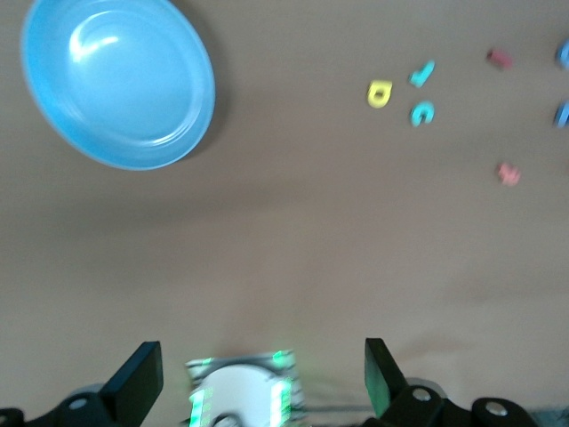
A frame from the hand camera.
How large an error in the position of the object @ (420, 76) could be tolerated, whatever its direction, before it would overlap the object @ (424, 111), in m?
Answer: 0.02
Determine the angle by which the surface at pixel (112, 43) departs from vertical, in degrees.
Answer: 90
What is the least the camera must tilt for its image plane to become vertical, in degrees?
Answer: 61
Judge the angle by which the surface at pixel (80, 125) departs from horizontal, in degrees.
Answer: 23
